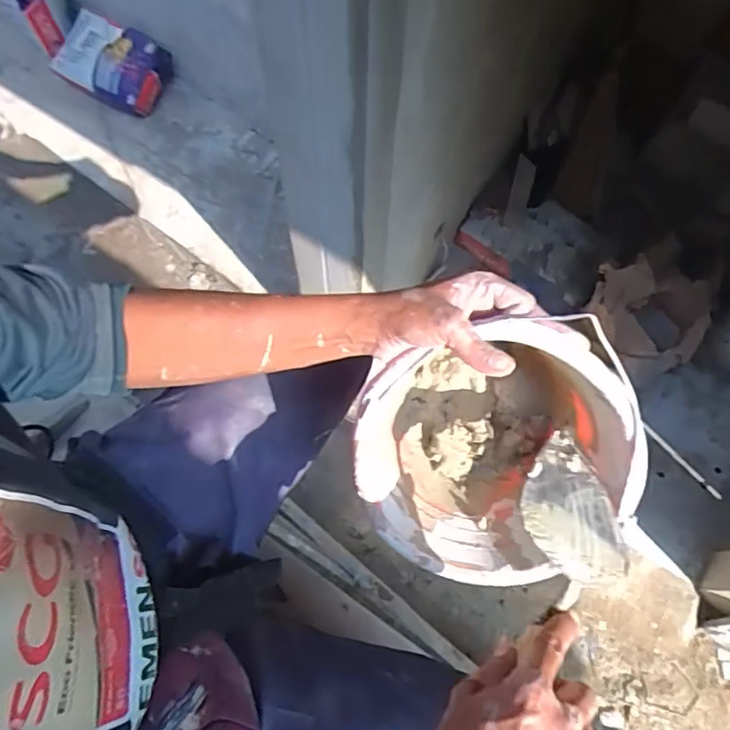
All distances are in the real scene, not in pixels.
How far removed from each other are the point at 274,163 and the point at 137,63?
831mm

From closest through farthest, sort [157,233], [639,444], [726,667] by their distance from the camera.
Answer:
1. [639,444]
2. [726,667]
3. [157,233]

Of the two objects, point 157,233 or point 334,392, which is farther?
point 157,233

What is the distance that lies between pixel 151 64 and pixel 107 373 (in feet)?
8.174

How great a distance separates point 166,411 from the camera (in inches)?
24.84

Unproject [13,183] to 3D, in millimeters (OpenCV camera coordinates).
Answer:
(-1505, -776, 2393)

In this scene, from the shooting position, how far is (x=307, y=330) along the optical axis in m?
0.445

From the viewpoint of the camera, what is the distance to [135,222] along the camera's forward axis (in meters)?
2.346

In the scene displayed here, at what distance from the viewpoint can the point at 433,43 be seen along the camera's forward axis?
1.250 m

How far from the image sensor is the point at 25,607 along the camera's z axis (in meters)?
0.283

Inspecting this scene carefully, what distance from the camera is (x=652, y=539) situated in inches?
75.52

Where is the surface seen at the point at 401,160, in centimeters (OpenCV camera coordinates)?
(10.8, -59.8, 163.7)

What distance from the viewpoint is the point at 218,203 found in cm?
233.7

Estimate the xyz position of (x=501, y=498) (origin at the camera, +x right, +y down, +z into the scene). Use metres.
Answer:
(0.143, 0.139, 0.584)

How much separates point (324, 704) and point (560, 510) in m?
0.293

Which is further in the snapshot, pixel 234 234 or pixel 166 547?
pixel 234 234

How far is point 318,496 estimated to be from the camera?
2076 mm

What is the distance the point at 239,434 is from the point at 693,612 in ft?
6.297

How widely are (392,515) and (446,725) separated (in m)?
0.196

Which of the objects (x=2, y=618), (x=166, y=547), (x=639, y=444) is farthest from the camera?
(x=166, y=547)

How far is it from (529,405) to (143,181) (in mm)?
2241

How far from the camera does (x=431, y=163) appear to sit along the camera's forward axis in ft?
5.639

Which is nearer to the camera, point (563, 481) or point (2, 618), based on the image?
point (2, 618)
